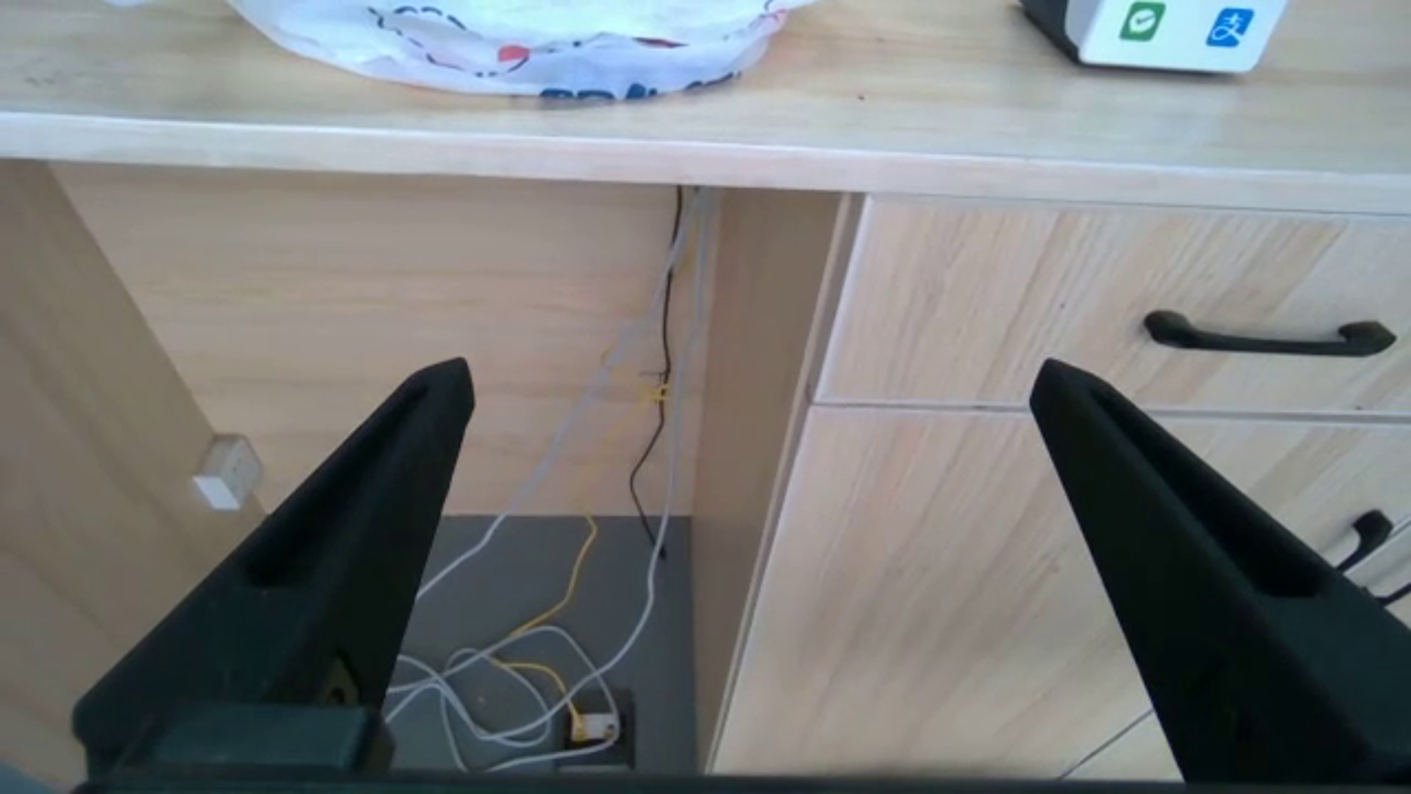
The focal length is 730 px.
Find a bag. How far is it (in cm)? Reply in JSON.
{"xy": [552, 47], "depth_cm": 29.2}
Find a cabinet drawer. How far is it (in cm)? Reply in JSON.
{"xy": [993, 287], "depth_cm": 34.7}
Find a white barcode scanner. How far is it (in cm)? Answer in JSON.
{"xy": [1149, 34], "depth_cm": 34.2}
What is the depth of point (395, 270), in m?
0.89
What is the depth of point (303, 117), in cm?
28.4
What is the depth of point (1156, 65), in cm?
35.0
